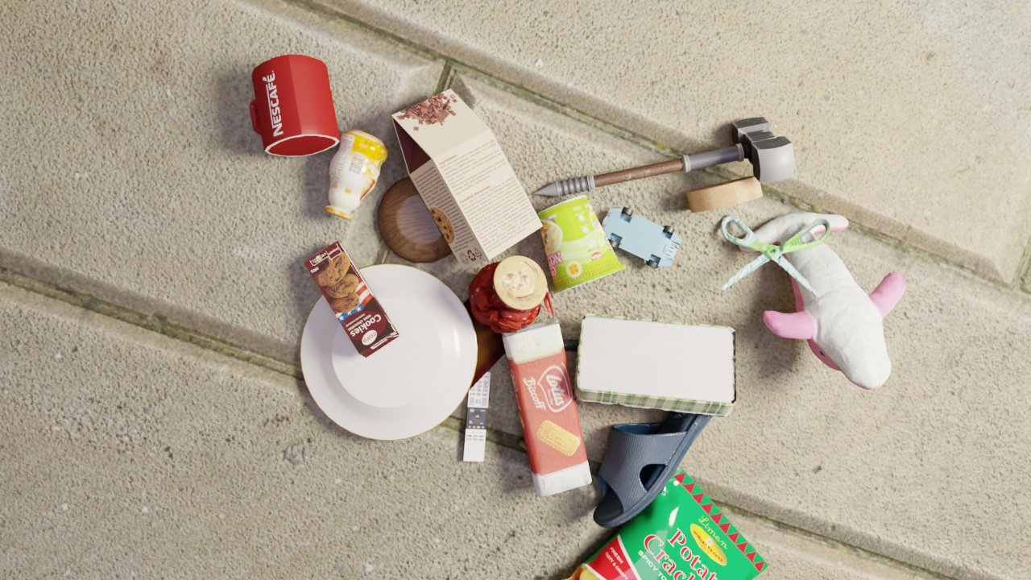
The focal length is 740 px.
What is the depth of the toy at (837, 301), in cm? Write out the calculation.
Edges: (846, 219), (846, 378)
Actual size ≈ 21.4 cm
Size in pixels = 378 - 219 = 159 px
Distance from the camera = focal length × actual size / size in pixels = 740 × 21.4 / 159 = 99.6 cm
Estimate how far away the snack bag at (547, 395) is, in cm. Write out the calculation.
Edges: (531, 325), (566, 491)
Actual size ≈ 22.5 cm
Size in pixels = √((566 - 531)² + (491 - 325)²) = 170 px
Distance from the camera = focal length × actual size / size in pixels = 740 × 22.5 / 170 = 97.9 cm
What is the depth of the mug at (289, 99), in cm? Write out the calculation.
Edges: (294, 54), (294, 156)
Actual size ≈ 12.4 cm
Size in pixels = 156 - 54 = 102 px
Distance from the camera = focal length × actual size / size in pixels = 740 × 12.4 / 102 = 90.0 cm
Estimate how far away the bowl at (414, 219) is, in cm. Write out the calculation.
Edges: (392, 185), (434, 261)
Actual size ≈ 11.4 cm
Size in pixels = √((434 - 392)² + (261 - 185)²) = 87 px
Distance from the camera = focal length × actual size / size in pixels = 740 × 11.4 / 87 = 97.0 cm
